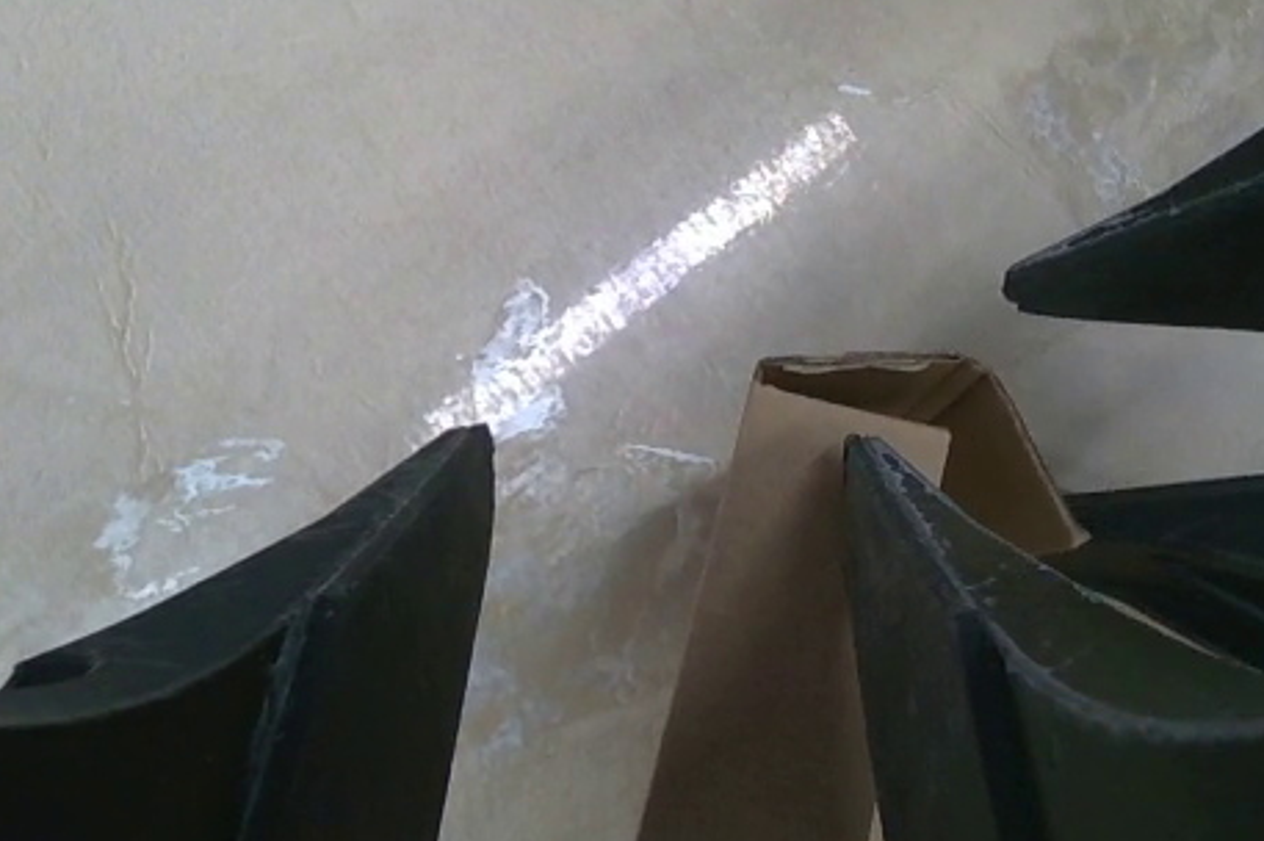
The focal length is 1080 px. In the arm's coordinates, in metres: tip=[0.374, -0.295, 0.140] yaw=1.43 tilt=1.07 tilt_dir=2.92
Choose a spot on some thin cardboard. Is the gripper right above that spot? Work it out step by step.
Thin cardboard: pixel (756, 839)
Spot straight below the gripper: (606, 487)
Error right in the picture: about 0.014 m
Error up in the picture: about -0.051 m
Picture right, in the arm's axes = (cos(yaw), sin(yaw)) = (cos(1.43), sin(1.43)) = (0.140, 0.990)
Picture up, in the arm's axes = (-sin(yaw), cos(yaw)) = (-0.990, 0.140)
Move = error right * picture right + error up * picture up = 0.014 * (0.140, 0.990) + (-0.051) * (-0.990, 0.140) = (0.052, 0.007) m
Goal = tip + move = (0.374, -0.295) + (0.052, 0.007) = (0.426, -0.288) m
Length of the move = sqrt(0.052^2 + 0.007^2) = 0.052 m
Lined up (within 0.02 m)? 0.052 >= 0.02, so no
